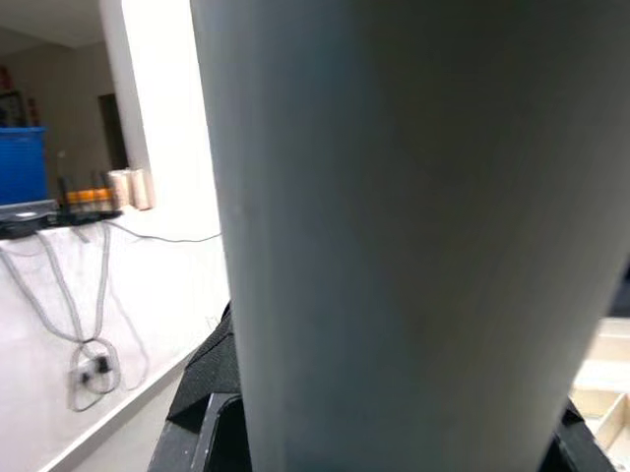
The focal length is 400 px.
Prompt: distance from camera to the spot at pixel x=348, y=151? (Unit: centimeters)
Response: Depth: 5 centimeters.

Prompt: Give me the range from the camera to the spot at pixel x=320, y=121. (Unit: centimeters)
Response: Roughly 5 centimeters.

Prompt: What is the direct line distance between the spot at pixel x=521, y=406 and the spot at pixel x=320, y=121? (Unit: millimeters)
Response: Somewhere around 47 millimeters.

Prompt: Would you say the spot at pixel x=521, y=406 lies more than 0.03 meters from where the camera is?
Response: Yes

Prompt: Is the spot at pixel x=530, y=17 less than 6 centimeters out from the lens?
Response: Yes

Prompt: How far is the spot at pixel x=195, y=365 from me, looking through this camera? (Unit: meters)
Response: Estimated at 0.08 meters.

